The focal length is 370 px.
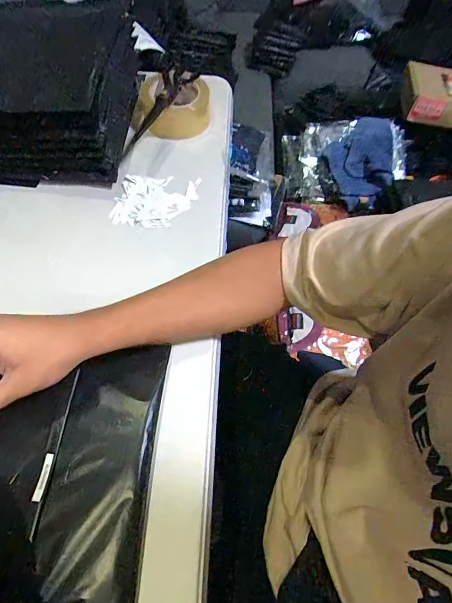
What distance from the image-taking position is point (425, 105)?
0.990 metres

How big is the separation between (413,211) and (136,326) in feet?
0.948

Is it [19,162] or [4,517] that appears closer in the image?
[4,517]

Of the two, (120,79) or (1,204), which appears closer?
(1,204)

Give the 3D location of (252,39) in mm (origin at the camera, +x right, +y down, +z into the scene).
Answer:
(84, -821, 1153)

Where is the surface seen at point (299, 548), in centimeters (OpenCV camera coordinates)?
(8.3, 28.1, 42.0)

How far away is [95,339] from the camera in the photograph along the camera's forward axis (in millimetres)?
352

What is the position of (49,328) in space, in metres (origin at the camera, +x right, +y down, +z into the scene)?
(-0.162, 0.025, 0.338)

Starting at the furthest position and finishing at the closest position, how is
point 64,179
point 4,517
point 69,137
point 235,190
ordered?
point 235,190 → point 64,179 → point 69,137 → point 4,517

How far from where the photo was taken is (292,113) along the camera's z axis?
1.296 m

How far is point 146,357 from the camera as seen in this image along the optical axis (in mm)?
397

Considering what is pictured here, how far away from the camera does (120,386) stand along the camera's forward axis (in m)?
0.383

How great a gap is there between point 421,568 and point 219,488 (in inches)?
13.26

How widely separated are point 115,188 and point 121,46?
0.261m

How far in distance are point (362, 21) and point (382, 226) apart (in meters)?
1.370

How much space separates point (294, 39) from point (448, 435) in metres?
1.312

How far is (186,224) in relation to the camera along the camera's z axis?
0.522 m

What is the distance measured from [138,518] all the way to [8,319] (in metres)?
0.215

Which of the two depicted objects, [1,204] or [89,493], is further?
[1,204]

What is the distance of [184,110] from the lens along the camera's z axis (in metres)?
0.588

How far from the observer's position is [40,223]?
52.6cm

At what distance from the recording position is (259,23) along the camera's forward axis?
111.1 cm

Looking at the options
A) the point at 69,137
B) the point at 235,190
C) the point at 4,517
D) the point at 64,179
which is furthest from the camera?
the point at 235,190
